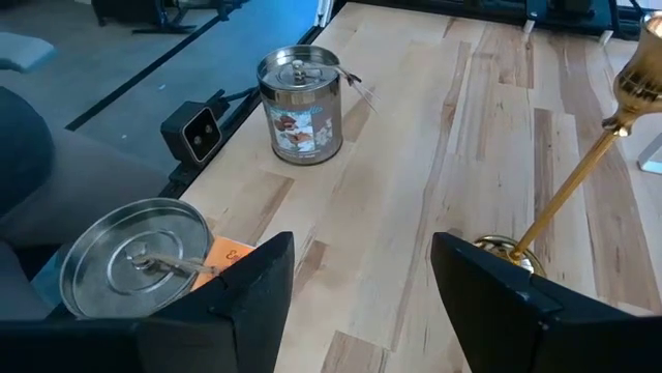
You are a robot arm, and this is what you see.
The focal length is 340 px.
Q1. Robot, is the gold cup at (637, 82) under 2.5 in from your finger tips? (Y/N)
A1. N

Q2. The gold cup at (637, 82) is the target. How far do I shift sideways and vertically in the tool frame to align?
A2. right 4.2 in; up 1.9 in

